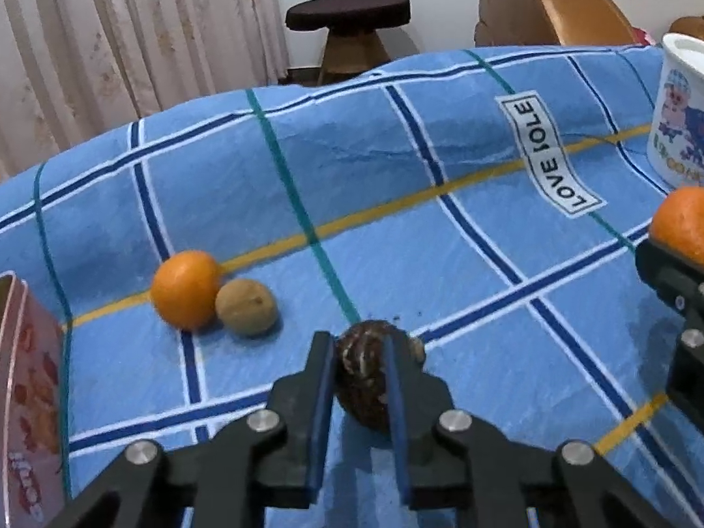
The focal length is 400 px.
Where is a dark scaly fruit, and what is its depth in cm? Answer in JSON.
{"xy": [364, 371], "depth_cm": 12.3}
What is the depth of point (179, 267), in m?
0.17
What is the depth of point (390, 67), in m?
0.24
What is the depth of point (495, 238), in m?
0.20
